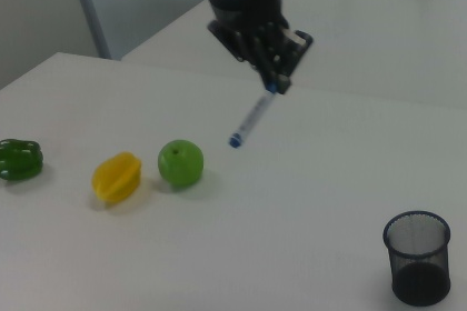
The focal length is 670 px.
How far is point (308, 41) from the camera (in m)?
0.731
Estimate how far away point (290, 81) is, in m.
0.806
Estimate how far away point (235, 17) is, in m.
0.688
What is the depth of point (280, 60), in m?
0.778
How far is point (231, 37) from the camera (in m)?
0.783
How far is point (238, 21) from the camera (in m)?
0.693
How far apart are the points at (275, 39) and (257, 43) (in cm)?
2.2
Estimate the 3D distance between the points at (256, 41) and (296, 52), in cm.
4.8
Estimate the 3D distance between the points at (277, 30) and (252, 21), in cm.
3.3
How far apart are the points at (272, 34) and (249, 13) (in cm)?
4.6
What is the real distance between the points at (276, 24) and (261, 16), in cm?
2.4
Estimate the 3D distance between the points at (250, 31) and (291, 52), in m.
0.053
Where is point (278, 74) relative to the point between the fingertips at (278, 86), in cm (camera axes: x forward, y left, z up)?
-3.4, -0.3, 1.1
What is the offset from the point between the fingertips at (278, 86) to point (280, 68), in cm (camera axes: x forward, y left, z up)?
-4.8, -0.6, 1.8
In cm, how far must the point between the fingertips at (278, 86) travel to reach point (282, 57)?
5.3
